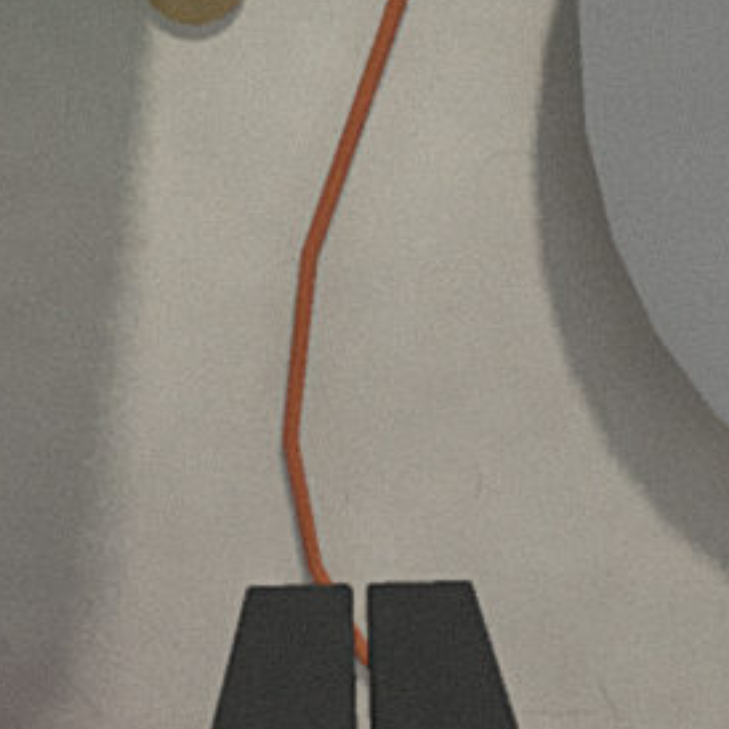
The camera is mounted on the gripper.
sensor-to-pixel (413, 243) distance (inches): 10.7
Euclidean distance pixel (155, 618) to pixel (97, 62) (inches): 5.0
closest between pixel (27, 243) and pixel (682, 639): pixel (27, 243)
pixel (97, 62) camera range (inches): 10.0
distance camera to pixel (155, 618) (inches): 12.0
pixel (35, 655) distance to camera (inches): 12.1
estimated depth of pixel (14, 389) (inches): 11.1
